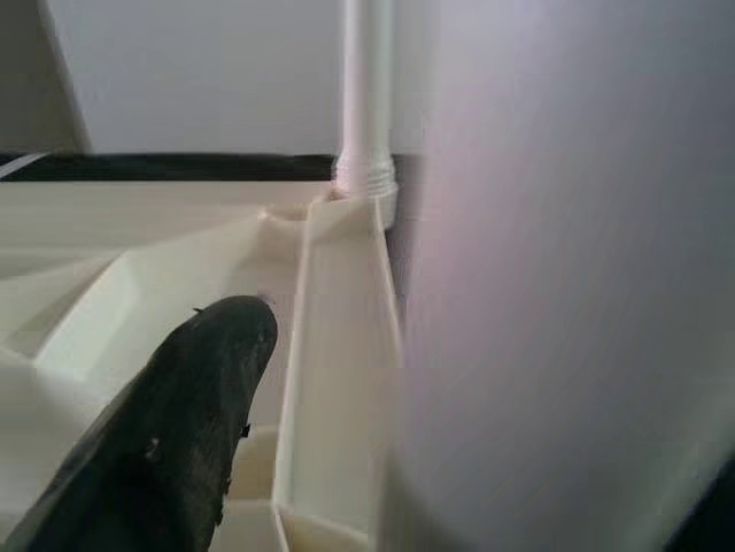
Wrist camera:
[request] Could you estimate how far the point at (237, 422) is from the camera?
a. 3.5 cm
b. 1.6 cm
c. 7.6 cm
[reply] c
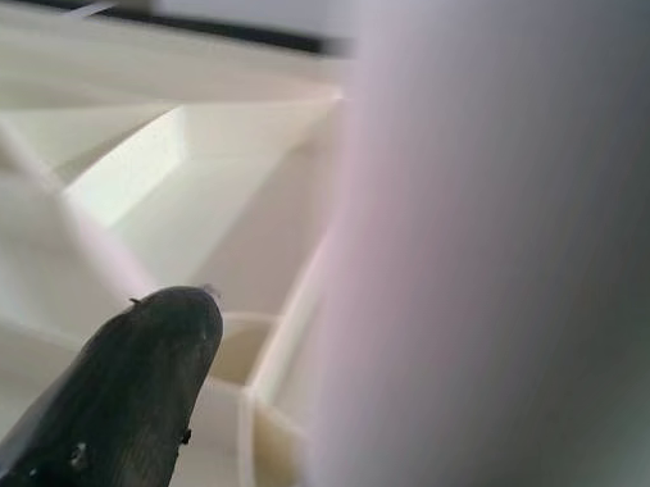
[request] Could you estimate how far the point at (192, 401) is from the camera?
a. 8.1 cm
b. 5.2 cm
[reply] a
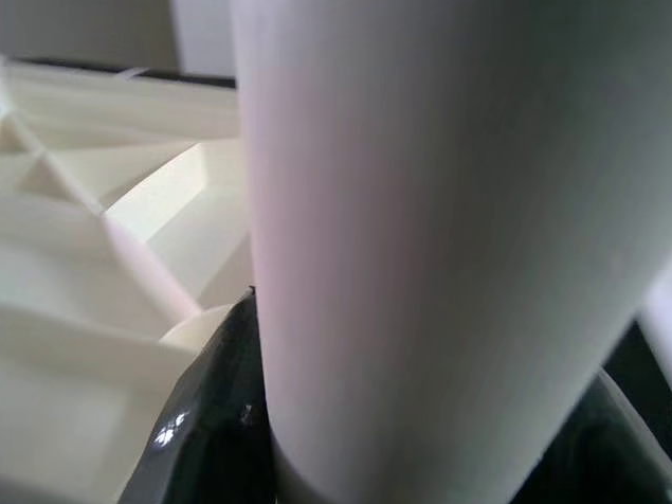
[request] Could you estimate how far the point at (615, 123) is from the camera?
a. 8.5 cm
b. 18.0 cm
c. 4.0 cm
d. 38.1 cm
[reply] c
